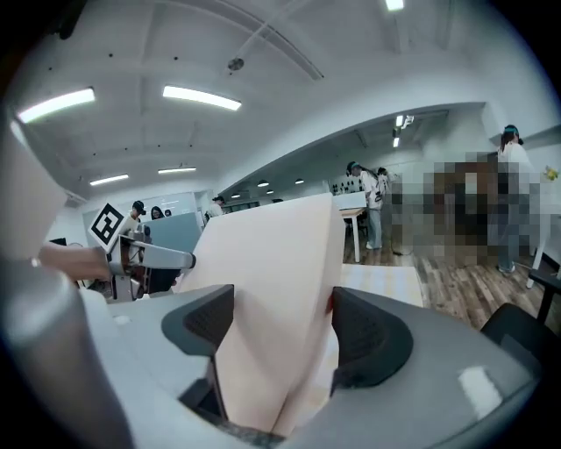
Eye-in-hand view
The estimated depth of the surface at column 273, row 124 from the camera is 2703 mm.
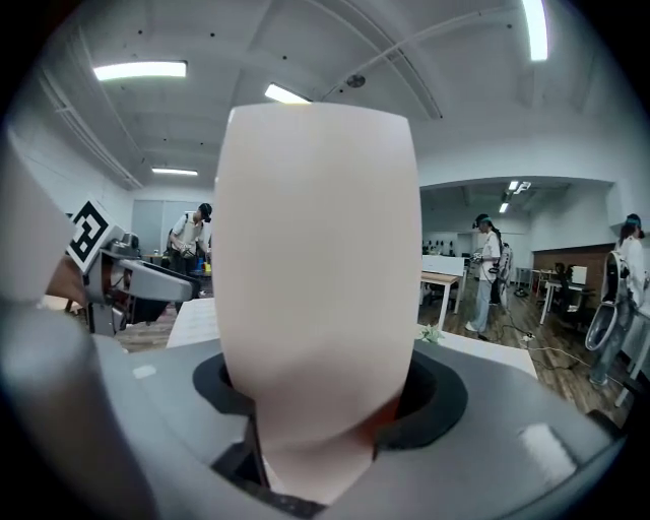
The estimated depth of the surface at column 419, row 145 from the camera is 2039 mm.
